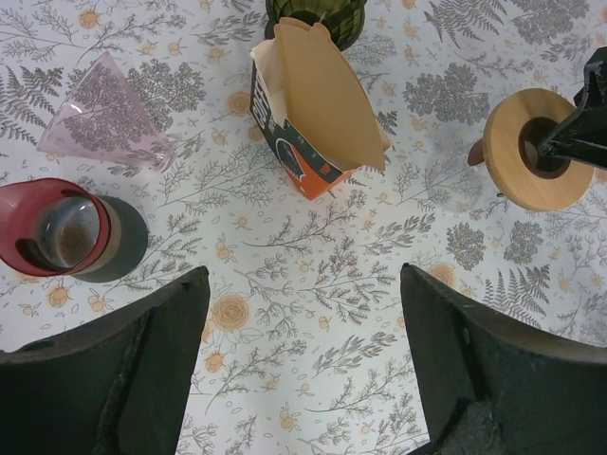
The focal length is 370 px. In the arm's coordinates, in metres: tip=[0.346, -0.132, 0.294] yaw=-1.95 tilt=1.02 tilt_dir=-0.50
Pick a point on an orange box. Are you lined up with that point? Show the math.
Orange box: pixel (310, 106)
Where the gripper would land if lowered straight down: (257, 281)
Gap right in the picture ~ 0.038 m
Gap up in the picture ~ 0.157 m
Picture right, in the arm's axes = (cos(yaw), sin(yaw)) = (cos(-1.95), sin(-1.95)) = (-0.370, -0.929)
Picture up, in the arm's axes = (-sin(yaw), cos(yaw)) = (0.929, -0.370)
Move = gap right * picture right + gap up * picture up = 0.038 * (-0.370, -0.929) + 0.157 * (0.929, -0.370) = (0.132, -0.093) m
New position = tip + move = (0.346, -0.132) + (0.132, -0.093) = (0.478, -0.225) m
Distance to move = sqrt(0.132**2 + (-0.093)**2) = 0.161 m
Lined up (within 0.02 m)? 0.161 >= 0.02, so no
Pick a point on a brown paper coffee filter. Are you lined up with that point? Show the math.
Brown paper coffee filter: pixel (329, 109)
Where the gripper would land if lowered straight down: (257, 281)
Gap right in the picture ~ 0.050 m
Gap up in the picture ~ 0.147 m
Picture right, in the arm's axes = (cos(yaw), sin(yaw)) = (cos(-1.95), sin(-1.95)) = (-0.370, -0.929)
Picture up, in the arm's axes = (-sin(yaw), cos(yaw)) = (0.929, -0.370)
Move = gap right * picture right + gap up * picture up = 0.050 * (-0.370, -0.929) + 0.147 * (0.929, -0.370) = (0.118, -0.101) m
New position = tip + move = (0.346, -0.132) + (0.118, -0.101) = (0.464, -0.233) m
Distance to move = sqrt(0.118**2 + (-0.101)**2) = 0.155 m
Lined up (within 0.02 m)? 0.155 >= 0.02, so no
